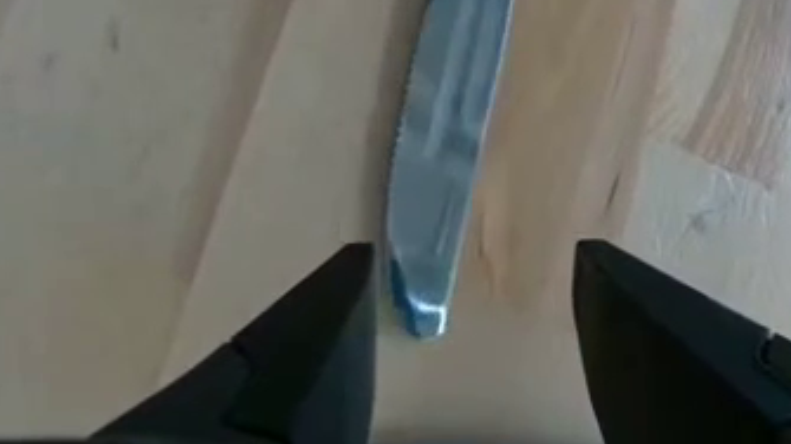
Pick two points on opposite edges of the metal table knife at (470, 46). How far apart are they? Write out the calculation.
Real span ≈ 1.9 cm
Endpoints: (419, 35), (502, 53)
Span in pixels = √((502 - 419)² + (53 - 35)²) = 85 px
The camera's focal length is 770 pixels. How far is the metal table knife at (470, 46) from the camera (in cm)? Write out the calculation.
Distance = focal length × real span / span in pixels = 770 × 1.9 / 85 = 17.2 cm
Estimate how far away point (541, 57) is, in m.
0.173
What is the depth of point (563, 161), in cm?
17.1
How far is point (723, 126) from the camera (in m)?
0.188
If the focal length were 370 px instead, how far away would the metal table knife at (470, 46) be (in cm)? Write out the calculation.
Distance = focal length × real span / span in pixels = 370 × 1.9 / 85 = 8.3 cm
